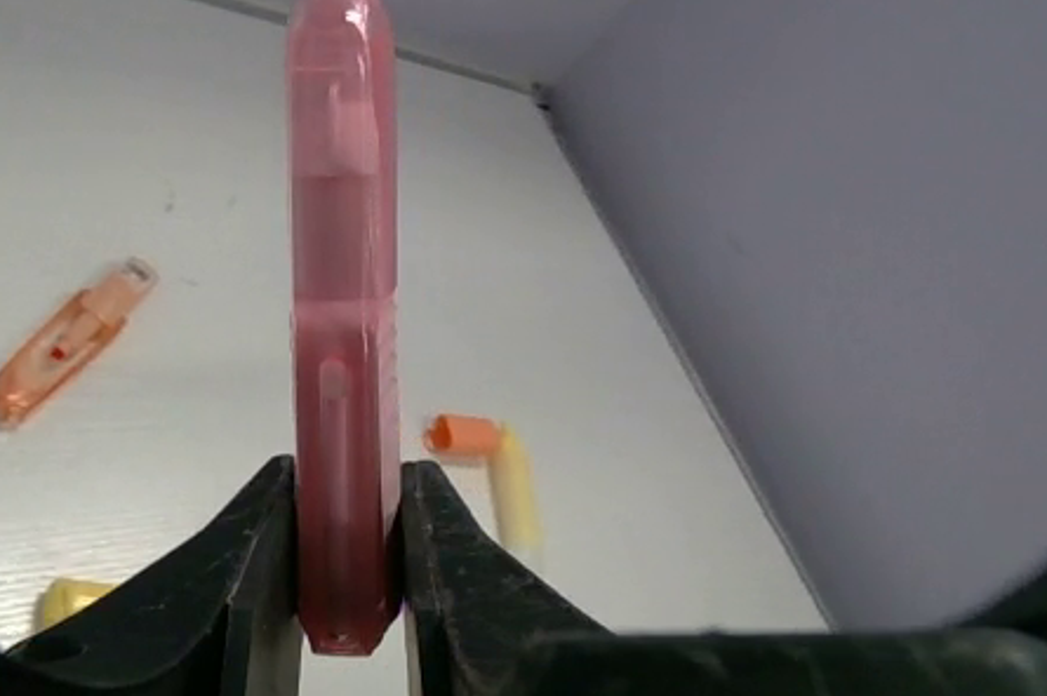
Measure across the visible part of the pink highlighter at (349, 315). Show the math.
True size ≈ 1.2 cm
Edge pixels: (295, 317), (393, 315)
Size in pixels = √((393 - 295)² + (317 - 315)²) = 98 px
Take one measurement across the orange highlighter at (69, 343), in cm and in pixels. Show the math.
True size ≈ 2.6 cm
Edge pixels: (47, 321), (89, 363)
Size in pixels = √((89 - 47)² + (363 - 321)²) = 59 px
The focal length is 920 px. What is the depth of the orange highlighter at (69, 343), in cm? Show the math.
Distance = focal length · true size / size in pixels = 920 · 2.6 / 59 = 40.5 cm
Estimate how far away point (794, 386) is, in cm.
77.7
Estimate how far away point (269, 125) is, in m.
0.611
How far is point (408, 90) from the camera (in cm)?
75.3
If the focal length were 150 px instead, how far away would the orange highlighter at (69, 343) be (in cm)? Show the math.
Distance = focal length · true size / size in pixels = 150 · 2.6 / 59 = 6.6 cm
